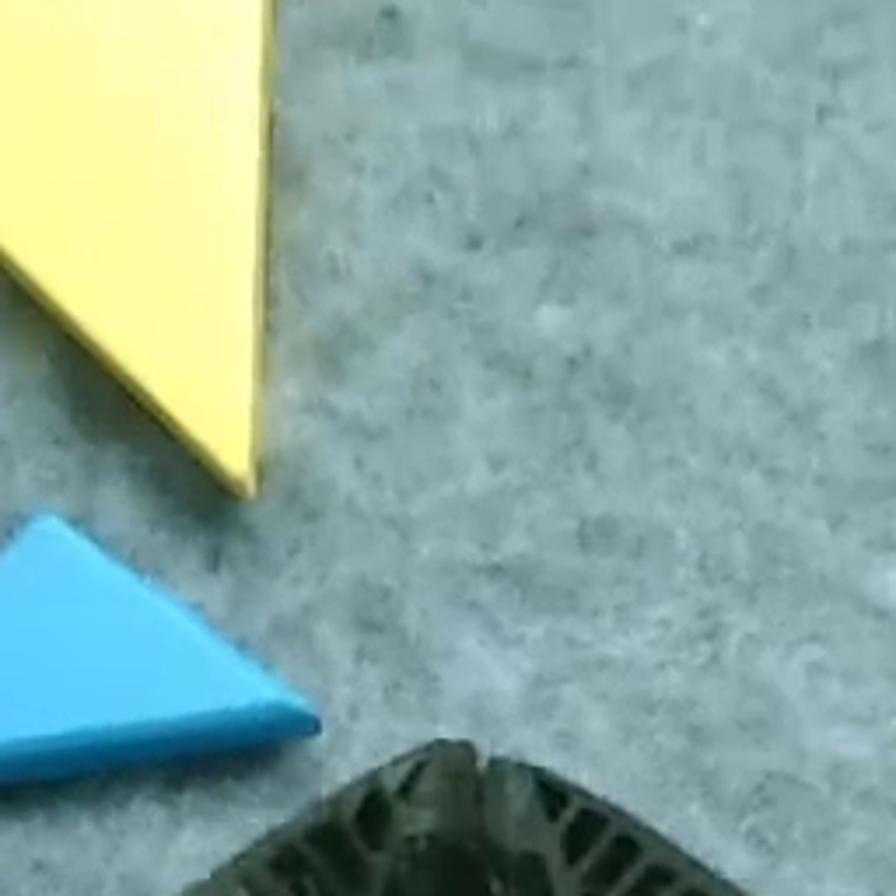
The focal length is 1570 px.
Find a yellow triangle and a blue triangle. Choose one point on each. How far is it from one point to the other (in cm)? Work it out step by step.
Yellow triangle: at (110, 106), depth ≈ 16.3 cm
Blue triangle: at (19, 670), depth ≈ 14.6 cm
Gap in the image plane ≈ 5.6 cm
Depth gap = 16.3 - 14.6 = 1.7 cm
Total distance = √(gap in the image plane² + depth gap²) = √(5.6² + 1.7²) = 5.9 cm
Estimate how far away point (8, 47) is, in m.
0.16
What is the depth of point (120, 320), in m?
0.16
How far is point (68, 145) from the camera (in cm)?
16.1
